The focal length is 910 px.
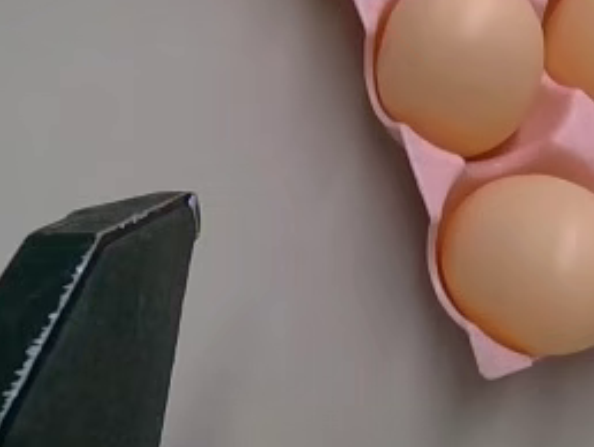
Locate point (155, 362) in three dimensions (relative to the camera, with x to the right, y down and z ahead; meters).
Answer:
(-0.014, 0.014, 0.094)

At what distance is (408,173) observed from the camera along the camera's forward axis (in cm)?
22.5

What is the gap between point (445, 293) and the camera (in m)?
0.20

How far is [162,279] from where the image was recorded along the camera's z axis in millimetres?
95

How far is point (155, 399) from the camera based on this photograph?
9.5cm

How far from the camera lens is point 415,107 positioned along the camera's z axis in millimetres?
192

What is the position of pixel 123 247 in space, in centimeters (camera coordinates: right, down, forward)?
(-1.4, 0.2, 8.1)

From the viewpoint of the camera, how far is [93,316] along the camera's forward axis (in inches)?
2.89

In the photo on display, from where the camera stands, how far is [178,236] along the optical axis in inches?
3.96

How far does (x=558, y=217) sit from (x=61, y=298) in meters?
0.13

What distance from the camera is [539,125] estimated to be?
203mm

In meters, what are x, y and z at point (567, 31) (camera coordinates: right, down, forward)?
(0.065, -0.046, 0.211)

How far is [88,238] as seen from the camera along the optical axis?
7.6cm
